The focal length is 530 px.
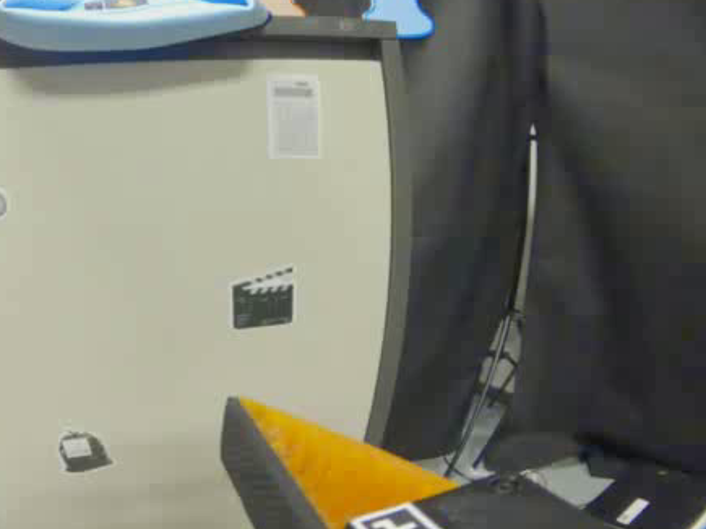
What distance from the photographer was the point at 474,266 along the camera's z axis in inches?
40.80

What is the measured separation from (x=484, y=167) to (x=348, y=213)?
2.558 feet

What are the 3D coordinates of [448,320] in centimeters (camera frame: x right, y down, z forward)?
(19.6, 12.5, 103.8)

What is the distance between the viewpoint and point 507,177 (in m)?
1.034

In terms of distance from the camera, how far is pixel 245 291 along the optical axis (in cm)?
27.3

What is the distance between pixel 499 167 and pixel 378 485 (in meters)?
0.984

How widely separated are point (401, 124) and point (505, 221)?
805 mm

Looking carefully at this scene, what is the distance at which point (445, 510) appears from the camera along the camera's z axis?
3.78 inches

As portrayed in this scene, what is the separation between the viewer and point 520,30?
3.300ft

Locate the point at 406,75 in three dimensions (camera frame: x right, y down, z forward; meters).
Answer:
(0.120, -0.368, 0.908)

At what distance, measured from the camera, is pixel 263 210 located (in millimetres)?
270

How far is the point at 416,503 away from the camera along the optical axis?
0.099 m

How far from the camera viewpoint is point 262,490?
0.124 meters
